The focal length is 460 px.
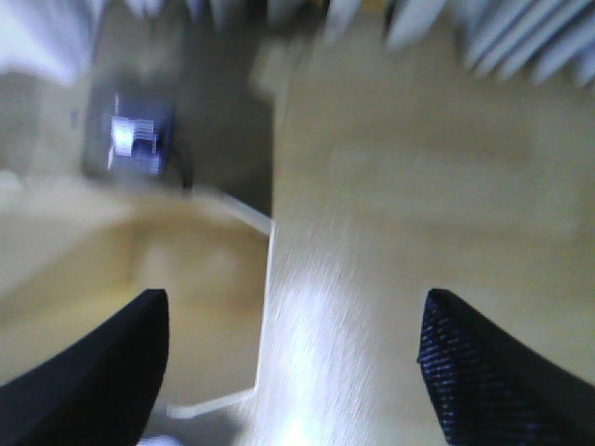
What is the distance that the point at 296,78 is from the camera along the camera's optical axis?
38.00 inches

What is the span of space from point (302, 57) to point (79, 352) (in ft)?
3.111

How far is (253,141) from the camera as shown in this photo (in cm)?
95.0

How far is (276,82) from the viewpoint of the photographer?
0.963 meters

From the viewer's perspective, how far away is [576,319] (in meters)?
0.971

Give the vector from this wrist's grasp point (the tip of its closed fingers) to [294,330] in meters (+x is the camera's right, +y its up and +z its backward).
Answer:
(-0.007, -0.213, -0.794)

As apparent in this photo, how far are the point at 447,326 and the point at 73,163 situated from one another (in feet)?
3.175

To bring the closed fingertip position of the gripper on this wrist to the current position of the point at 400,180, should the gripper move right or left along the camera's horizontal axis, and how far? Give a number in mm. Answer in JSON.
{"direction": "right", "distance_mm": 202}

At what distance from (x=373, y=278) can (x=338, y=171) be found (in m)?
0.230

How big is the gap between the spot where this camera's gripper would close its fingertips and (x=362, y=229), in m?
0.790

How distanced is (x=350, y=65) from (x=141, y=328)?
35.77 inches

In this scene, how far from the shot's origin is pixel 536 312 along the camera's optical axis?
95.6 centimetres

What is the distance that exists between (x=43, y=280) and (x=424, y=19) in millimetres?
797

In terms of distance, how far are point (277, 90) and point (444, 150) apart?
367mm

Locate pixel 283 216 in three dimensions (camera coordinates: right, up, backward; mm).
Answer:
(-30, -19, -939)

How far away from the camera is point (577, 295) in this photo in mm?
972

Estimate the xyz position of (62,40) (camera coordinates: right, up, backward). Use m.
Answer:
(-0.427, 0.305, -0.844)

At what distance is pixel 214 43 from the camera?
0.960m

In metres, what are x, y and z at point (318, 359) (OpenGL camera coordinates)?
(0.041, -0.301, -0.917)

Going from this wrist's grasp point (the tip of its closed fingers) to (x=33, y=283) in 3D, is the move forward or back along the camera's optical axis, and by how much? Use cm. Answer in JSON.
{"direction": "forward", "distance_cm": 47.6}

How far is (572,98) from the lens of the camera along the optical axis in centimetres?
100.1

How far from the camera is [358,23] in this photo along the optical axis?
3.198ft
